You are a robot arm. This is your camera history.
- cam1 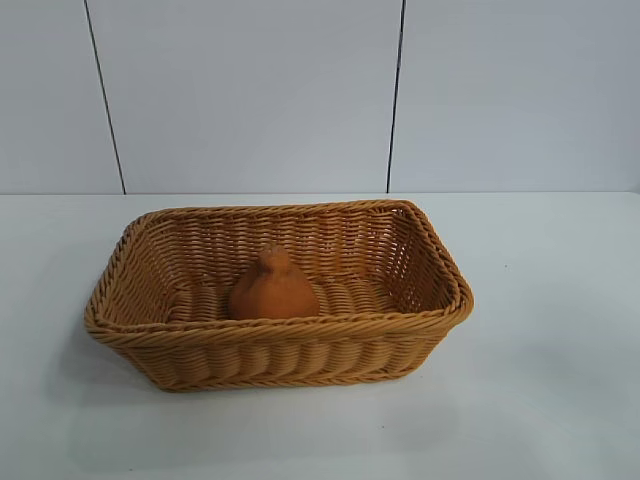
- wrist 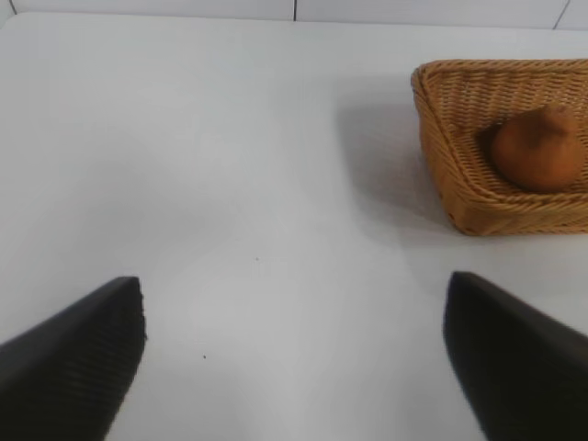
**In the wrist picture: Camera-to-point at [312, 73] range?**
Close to 59.3 cm.

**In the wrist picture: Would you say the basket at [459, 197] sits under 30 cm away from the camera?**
no

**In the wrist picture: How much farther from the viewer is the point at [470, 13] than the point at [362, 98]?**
That's about 12.0 cm.

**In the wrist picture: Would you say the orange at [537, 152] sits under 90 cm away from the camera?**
yes

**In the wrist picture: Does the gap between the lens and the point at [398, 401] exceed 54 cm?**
no

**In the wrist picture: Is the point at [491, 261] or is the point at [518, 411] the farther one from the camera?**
The point at [491, 261], by depth.

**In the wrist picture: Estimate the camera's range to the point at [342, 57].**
62.0 cm, roughly.

